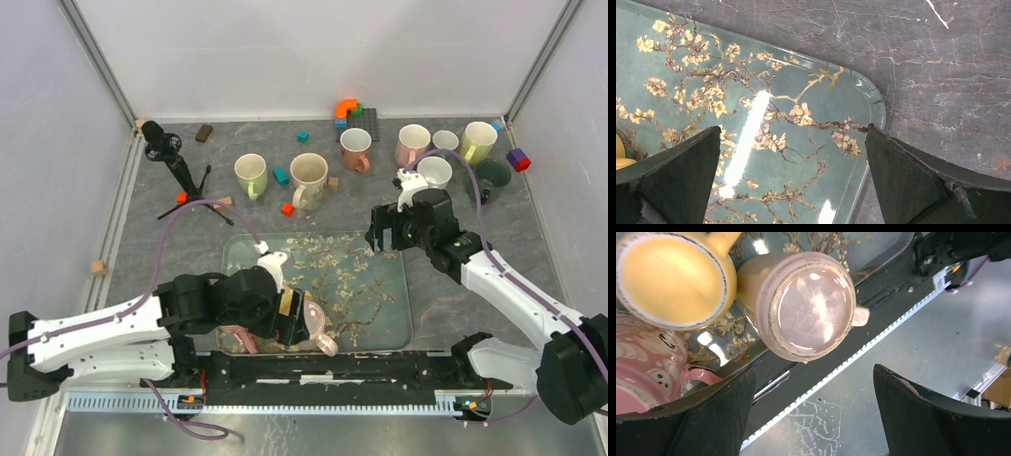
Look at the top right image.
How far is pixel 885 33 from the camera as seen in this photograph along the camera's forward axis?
0.25 meters

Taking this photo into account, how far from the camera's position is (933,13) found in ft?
0.81

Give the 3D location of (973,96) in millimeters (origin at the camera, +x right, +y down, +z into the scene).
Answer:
(147, -15, 242)

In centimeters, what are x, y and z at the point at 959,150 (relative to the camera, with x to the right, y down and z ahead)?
(13.4, 3.5, 24.5)

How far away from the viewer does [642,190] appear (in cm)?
7.0

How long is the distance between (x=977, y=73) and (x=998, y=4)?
0.210ft

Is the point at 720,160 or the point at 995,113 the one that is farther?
the point at 720,160

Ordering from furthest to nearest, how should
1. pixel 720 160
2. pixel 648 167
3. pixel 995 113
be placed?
pixel 720 160 > pixel 995 113 > pixel 648 167

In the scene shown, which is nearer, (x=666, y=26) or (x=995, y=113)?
(x=995, y=113)

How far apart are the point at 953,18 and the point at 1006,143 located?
12.3cm

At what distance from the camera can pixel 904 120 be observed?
0.826 feet

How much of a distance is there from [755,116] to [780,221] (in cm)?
11.3

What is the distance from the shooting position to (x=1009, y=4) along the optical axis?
237 millimetres

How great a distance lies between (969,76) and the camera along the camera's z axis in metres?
0.24

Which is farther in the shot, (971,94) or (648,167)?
(971,94)

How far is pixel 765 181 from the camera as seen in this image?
267 mm

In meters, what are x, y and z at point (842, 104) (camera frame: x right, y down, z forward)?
(0.028, -0.007, 0.255)

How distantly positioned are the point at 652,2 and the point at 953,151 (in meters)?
0.37

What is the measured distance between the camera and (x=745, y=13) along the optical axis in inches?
10.76

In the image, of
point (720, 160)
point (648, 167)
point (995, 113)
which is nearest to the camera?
point (648, 167)

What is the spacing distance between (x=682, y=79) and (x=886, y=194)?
0.26 m

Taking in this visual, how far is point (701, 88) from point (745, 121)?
64mm

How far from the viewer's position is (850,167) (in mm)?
255
